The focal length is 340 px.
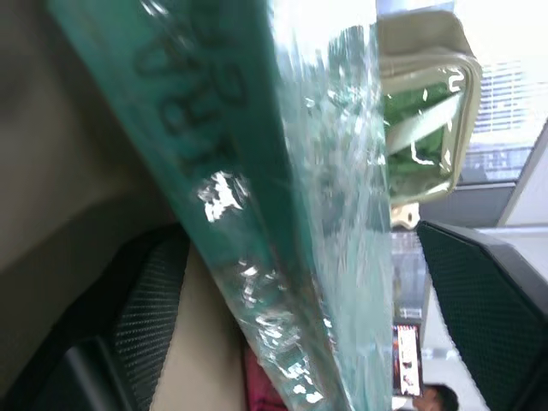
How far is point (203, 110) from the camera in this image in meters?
0.053

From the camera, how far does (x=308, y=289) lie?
0.077 m

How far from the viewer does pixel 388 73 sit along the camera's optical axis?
30.5cm

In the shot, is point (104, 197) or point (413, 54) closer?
point (104, 197)

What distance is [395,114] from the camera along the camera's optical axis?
0.328 meters

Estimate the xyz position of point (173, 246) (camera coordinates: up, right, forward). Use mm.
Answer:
(-9, -24, 81)

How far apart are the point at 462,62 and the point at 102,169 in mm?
321

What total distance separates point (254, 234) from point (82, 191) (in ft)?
0.126

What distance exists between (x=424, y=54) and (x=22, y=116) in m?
0.325

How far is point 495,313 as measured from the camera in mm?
66

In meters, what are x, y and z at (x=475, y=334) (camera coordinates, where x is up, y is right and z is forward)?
(-0.028, 0.044, 0.073)

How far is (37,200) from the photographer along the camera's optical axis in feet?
0.207

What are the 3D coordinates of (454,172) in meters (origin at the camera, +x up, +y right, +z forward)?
(0.042, 0.220, 0.409)

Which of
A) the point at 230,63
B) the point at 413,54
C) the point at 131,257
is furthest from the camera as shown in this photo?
the point at 413,54

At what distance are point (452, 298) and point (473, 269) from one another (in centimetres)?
1.2

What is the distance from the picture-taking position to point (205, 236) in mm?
68

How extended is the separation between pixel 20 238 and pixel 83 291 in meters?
0.016

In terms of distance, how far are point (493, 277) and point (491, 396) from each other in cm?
2.5

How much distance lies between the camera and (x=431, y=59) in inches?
11.71

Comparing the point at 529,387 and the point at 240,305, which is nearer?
the point at 529,387

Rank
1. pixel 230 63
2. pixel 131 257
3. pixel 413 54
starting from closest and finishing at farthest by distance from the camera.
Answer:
pixel 230 63 → pixel 131 257 → pixel 413 54

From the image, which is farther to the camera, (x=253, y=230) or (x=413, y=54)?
(x=413, y=54)

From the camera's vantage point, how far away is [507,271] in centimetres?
6.5
